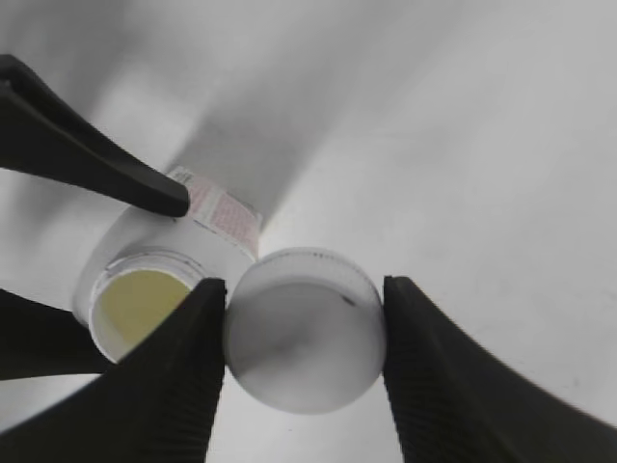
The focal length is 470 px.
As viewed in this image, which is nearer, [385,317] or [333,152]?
[385,317]

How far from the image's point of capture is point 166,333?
0.294 feet

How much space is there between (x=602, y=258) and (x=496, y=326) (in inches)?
2.94

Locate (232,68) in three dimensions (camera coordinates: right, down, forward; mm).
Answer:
(-41, -76, 248)

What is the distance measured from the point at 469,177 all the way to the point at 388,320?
0.594ft

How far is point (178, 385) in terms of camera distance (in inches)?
3.08

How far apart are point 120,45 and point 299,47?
0.090 m

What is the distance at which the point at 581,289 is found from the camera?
289mm

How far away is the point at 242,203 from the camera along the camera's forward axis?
0.258m

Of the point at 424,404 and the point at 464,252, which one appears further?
the point at 464,252

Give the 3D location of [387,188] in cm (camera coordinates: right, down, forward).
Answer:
(4.3, -1.4, 26.7)

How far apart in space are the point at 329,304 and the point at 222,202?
121mm

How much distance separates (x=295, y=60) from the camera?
24.9 centimetres

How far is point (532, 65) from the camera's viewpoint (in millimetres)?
258

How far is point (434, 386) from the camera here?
8.0cm

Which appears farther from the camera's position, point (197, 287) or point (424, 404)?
point (197, 287)

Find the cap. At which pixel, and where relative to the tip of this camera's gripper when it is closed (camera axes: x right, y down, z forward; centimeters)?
(306, 329), offset (0.0, 0.0, -1.6)

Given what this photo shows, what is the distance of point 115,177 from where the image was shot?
0.145 m
